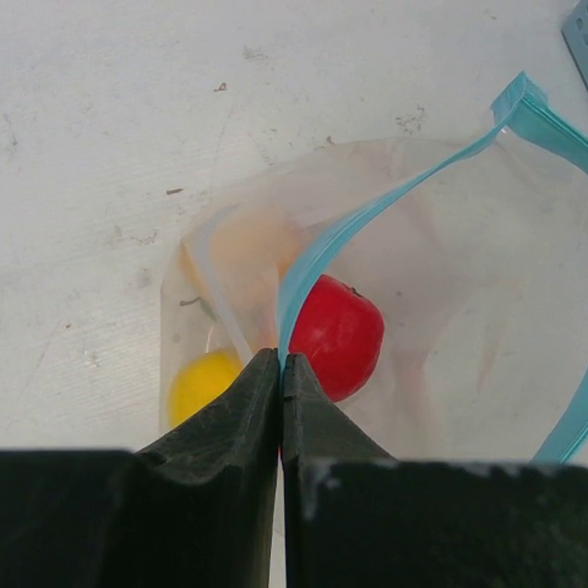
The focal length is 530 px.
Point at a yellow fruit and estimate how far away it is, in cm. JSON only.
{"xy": [202, 380], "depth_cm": 32.1}
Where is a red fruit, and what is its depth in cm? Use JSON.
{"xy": [338, 327], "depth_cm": 31.0}
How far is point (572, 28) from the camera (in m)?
0.431
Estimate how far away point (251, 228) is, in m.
0.392
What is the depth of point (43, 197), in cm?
38.8
